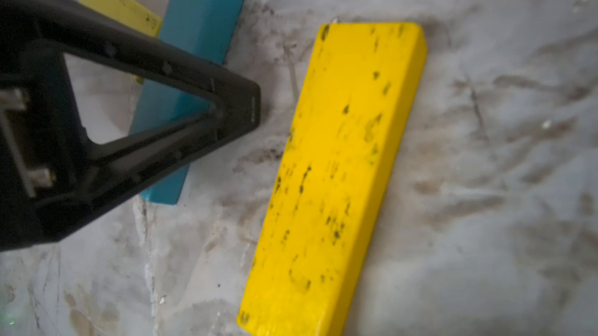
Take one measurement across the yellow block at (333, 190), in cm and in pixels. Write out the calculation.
True size: about 3.1 cm
Endpoints: (278, 174), (380, 204)
Size in the image = sqrt((380 - 278)^2 + (204 - 174)^2) = 106 px
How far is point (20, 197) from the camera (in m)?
0.082
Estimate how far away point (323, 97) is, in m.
0.088
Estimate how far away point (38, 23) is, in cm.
7.1
